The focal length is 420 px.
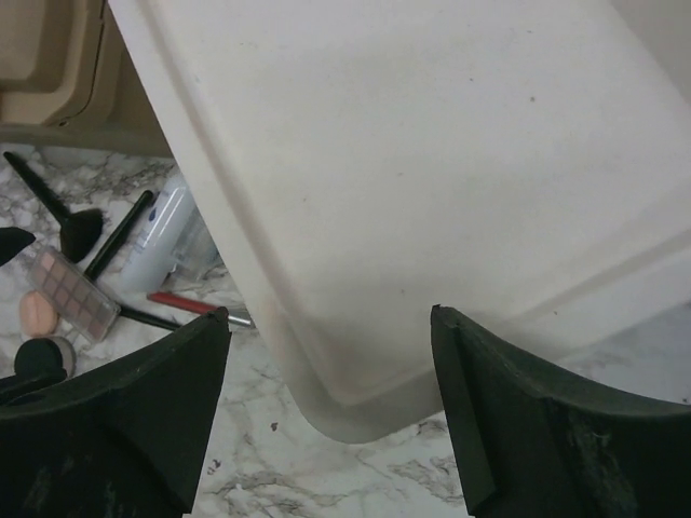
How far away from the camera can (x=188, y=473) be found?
111 mm

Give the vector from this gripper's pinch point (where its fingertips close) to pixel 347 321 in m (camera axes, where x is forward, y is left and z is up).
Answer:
(0.025, -0.005, -0.005)

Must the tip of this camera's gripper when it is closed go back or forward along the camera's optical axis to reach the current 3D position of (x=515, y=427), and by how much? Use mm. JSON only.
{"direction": "back", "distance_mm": 71}

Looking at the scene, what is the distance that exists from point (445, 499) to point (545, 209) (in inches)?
12.83

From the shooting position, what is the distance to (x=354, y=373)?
0.559 ft

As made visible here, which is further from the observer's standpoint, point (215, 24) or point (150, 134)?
point (150, 134)

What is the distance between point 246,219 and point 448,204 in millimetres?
86

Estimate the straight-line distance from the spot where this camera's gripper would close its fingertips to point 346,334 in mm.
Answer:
26

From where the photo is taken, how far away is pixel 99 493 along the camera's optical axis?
0.072 meters

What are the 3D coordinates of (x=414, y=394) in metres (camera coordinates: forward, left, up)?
(0.164, -0.025, -0.051)

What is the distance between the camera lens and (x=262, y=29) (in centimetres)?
19.4

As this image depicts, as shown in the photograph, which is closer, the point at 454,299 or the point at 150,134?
the point at 454,299

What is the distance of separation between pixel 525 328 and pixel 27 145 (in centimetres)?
64.6

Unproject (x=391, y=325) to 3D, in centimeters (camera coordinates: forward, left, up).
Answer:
(17.0, -1.7, -2.5)

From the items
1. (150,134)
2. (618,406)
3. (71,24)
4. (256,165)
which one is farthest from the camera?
(150,134)

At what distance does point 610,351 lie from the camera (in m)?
0.360

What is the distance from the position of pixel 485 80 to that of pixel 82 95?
0.279m

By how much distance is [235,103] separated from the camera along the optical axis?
194 millimetres

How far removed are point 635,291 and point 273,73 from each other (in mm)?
173

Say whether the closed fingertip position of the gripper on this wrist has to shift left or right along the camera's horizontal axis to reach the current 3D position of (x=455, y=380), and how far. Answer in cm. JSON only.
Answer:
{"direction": "right", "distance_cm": 3.6}

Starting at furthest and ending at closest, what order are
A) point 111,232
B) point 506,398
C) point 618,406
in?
point 111,232 → point 506,398 → point 618,406

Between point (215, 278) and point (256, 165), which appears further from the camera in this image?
point (215, 278)

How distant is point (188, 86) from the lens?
19.8 centimetres

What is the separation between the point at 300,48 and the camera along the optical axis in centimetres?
18.9

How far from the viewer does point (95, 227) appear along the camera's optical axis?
50.2 cm

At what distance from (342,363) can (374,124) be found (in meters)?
0.100

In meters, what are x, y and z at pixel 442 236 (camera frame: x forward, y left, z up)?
(0.170, -0.037, 0.010)
